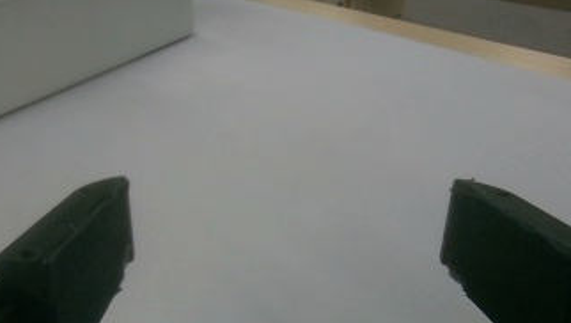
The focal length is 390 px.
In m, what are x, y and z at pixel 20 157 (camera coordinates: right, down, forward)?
(-0.210, -0.004, 0.287)

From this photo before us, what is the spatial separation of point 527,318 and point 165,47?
43.1 cm

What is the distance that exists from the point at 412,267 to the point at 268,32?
332 mm

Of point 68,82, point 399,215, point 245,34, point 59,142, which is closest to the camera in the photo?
point 399,215

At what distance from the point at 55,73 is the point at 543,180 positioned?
1.316 feet

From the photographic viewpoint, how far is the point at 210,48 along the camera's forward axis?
1.402 feet

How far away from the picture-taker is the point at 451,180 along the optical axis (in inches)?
10.44

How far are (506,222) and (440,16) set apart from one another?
2439mm

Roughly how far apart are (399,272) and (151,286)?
13.4 cm

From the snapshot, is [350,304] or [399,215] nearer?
[350,304]

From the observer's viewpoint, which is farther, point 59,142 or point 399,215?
point 59,142

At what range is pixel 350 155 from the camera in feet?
0.935

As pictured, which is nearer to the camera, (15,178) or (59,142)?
(15,178)

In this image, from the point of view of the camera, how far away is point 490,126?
307 mm

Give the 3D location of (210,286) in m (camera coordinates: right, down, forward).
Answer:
(-0.041, 0.067, 0.203)

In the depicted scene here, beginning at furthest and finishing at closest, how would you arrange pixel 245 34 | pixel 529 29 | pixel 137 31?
pixel 529 29
pixel 245 34
pixel 137 31

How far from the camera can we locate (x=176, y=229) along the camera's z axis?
233mm

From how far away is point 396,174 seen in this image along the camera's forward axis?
0.884ft

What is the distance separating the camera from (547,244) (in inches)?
2.92

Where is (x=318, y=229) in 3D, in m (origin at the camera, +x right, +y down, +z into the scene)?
(0.019, 0.041, 0.233)

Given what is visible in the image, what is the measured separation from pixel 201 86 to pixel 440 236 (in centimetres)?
24.6

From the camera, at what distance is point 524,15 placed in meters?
2.167

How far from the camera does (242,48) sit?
425 millimetres
